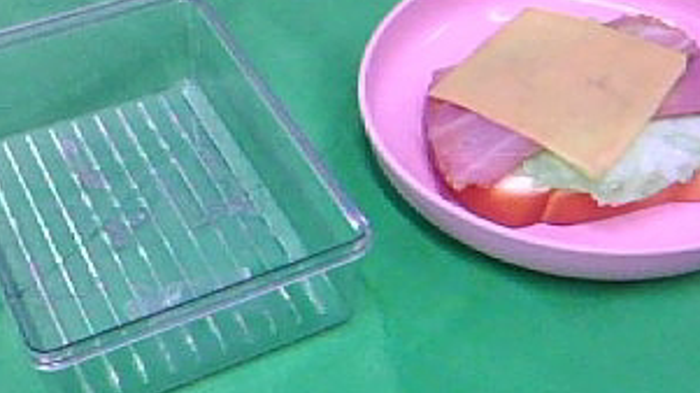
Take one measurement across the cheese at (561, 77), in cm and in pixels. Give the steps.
Actual span ≈ 8.4 cm
Edge pixels: (488, 39), (647, 121)
Span in the image = √((647 - 488)² + (121 - 39)²) = 179 px
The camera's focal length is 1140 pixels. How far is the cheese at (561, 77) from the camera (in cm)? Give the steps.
Distance from the camera = focal length × actual span / span in the image = 1140 × 8.4 / 179 = 53.5 cm
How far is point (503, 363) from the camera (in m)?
0.448
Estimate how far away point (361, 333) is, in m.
0.459
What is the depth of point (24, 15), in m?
0.604
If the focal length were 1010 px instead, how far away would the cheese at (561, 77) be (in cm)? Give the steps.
Distance from the camera = focal length × actual span / span in the image = 1010 × 8.4 / 179 = 47.4 cm
